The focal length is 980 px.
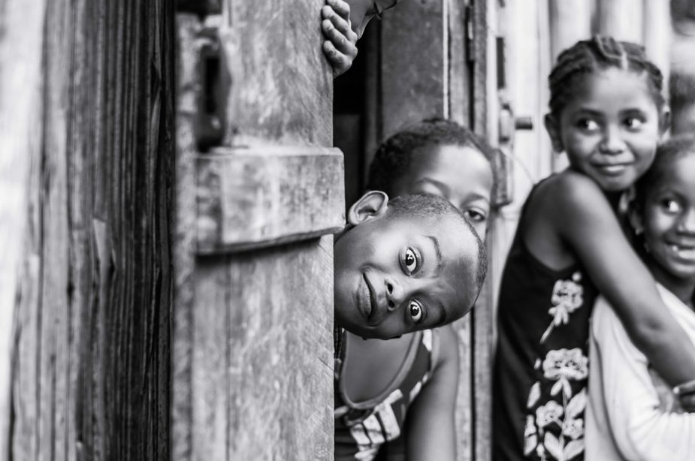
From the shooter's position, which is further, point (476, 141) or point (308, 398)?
point (476, 141)

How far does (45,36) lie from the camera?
1.09 meters

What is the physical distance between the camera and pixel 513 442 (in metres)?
2.66

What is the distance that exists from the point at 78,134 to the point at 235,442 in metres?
0.40

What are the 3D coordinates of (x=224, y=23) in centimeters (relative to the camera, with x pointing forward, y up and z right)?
(109, 23, -14)

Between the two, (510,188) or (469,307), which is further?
(510,188)

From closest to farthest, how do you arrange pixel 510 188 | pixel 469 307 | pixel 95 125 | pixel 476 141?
1. pixel 95 125
2. pixel 469 307
3. pixel 476 141
4. pixel 510 188

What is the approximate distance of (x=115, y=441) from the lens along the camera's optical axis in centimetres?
124

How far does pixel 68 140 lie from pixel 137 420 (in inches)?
15.1

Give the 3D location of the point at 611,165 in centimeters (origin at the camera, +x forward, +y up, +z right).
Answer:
(251, 17, 68)

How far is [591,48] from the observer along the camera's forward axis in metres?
2.62

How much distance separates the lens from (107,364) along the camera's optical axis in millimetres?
1222

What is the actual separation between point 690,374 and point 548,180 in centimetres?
61

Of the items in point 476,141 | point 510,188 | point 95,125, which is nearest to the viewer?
point 95,125

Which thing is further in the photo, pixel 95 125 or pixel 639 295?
pixel 639 295

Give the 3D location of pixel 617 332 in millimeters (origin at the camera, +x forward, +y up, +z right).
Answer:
(2508, -261, 693)

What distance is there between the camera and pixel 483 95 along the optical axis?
264cm

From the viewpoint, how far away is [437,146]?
228 cm

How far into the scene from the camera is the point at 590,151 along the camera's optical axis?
2.53m

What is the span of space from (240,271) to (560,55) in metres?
1.82

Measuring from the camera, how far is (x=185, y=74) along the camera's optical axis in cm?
106

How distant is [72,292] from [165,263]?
0.18 m

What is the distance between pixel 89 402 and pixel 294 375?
0.27 metres
